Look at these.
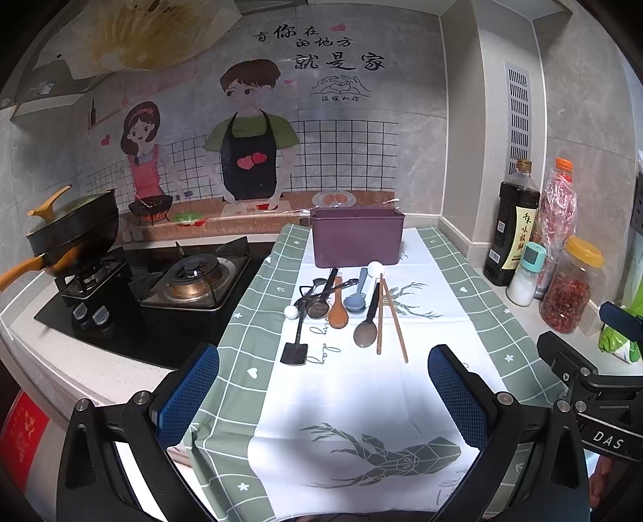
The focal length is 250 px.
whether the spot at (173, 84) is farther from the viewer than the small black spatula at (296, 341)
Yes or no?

yes

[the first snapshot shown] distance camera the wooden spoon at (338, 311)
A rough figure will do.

38 centimetres

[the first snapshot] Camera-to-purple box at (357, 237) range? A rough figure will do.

49 centimetres

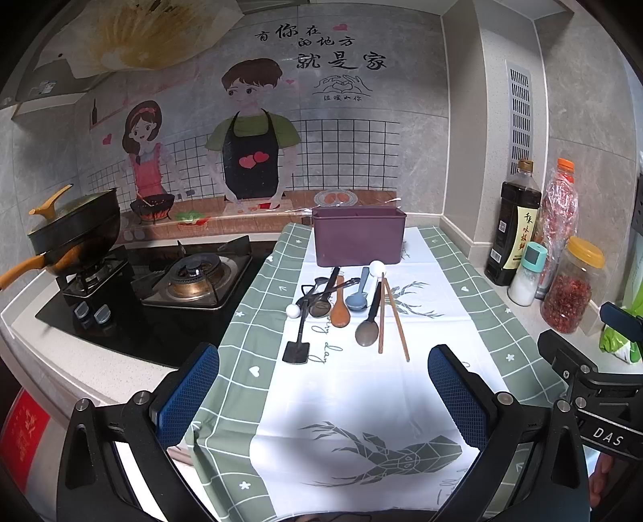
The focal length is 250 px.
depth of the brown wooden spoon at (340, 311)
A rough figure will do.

38 centimetres

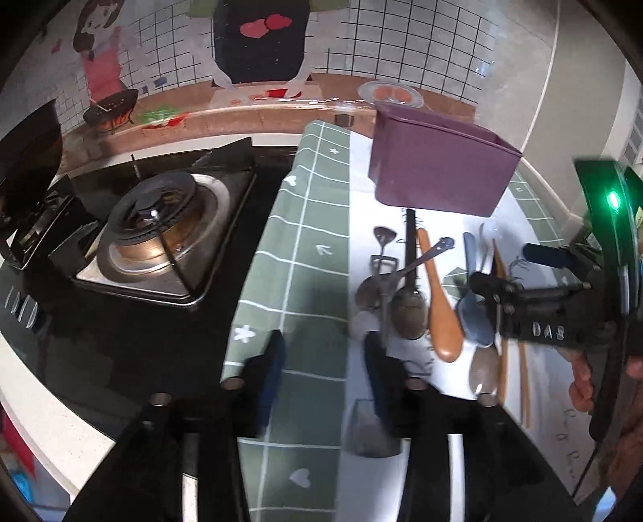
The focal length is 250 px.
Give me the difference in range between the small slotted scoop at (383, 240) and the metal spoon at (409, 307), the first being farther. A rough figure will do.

5 centimetres

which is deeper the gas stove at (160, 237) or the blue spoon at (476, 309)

the blue spoon

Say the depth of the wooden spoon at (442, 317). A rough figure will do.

18 centimetres

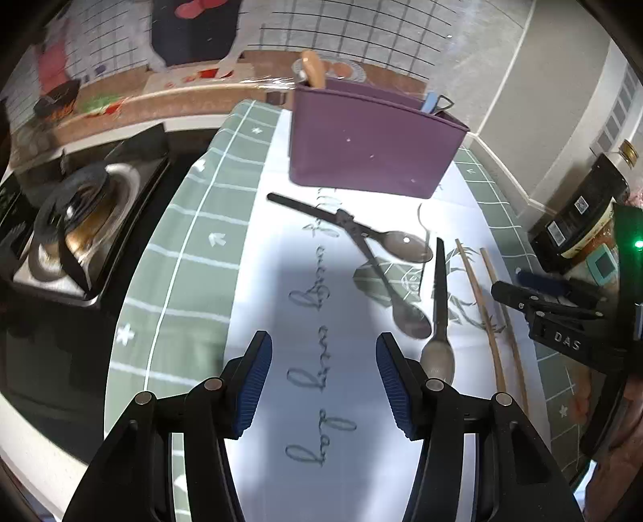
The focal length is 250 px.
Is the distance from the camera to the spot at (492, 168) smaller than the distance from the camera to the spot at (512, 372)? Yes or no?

no

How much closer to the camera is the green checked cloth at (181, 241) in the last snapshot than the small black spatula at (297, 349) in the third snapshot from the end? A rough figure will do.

15 centimetres

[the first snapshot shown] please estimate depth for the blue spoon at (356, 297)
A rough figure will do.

42 centimetres

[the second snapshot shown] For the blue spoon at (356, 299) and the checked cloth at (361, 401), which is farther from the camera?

the blue spoon

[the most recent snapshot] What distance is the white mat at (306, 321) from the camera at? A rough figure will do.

17 centimetres

